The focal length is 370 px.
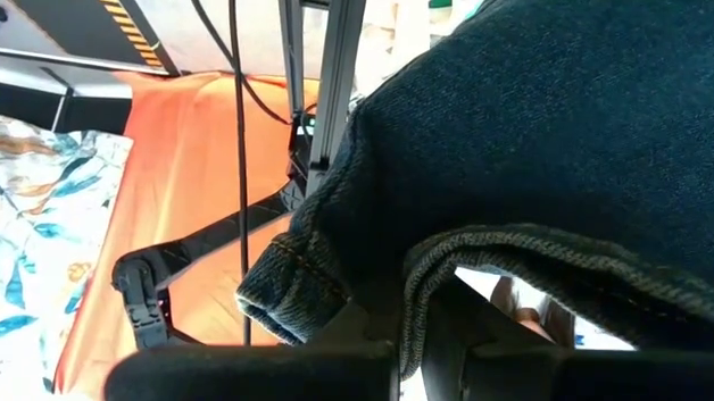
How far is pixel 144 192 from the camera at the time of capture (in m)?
2.065

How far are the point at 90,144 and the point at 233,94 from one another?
91.7 centimetres

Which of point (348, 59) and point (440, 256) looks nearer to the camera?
point (440, 256)

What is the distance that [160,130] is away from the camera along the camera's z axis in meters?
2.129

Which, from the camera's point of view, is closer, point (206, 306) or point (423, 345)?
point (423, 345)

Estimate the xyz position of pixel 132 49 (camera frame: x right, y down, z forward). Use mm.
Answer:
(-1154, -777, 1891)

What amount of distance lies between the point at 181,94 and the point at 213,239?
1.938 m

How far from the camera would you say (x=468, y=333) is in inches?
2.36

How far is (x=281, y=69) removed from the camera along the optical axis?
2008mm

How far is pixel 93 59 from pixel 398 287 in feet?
8.323

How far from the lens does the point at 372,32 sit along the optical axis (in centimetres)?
35.5

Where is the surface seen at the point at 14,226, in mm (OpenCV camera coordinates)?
(-1886, 144, 2024)

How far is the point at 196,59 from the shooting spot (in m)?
1.955

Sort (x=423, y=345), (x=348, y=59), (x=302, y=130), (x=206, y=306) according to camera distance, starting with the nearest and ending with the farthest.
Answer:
(x=423, y=345), (x=348, y=59), (x=302, y=130), (x=206, y=306)

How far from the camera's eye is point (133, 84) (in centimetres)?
222.3

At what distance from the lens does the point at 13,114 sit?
2.198 metres

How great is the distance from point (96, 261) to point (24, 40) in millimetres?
1184

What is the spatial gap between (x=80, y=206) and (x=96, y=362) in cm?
85.7

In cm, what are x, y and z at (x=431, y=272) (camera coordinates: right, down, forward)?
(1.7, 1.7, 8.5)

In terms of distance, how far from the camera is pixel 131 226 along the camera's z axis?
202.6 centimetres

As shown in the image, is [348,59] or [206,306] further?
[206,306]

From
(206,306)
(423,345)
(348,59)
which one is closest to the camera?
(423,345)

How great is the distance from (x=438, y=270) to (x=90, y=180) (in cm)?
256.5
